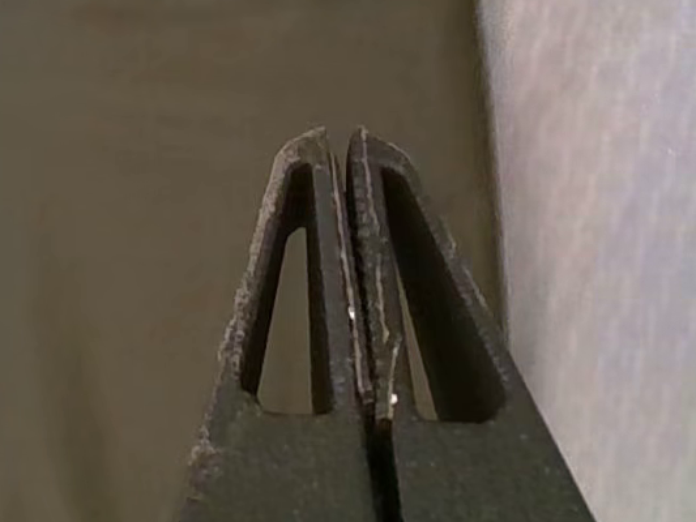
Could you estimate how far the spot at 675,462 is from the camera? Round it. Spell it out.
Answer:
Seventeen centimetres
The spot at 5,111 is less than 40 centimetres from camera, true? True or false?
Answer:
True
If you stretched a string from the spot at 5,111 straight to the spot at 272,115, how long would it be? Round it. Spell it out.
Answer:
Seven centimetres
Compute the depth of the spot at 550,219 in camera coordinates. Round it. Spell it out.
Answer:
Eighteen centimetres
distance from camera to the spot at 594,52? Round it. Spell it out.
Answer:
Seventeen centimetres
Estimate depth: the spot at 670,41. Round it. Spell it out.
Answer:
Seventeen centimetres
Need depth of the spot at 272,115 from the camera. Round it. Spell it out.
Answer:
Eighteen centimetres
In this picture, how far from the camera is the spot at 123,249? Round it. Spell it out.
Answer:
Twenty centimetres
